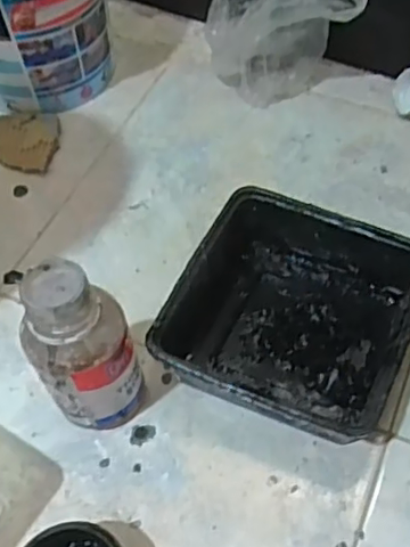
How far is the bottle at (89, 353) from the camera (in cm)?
50.5
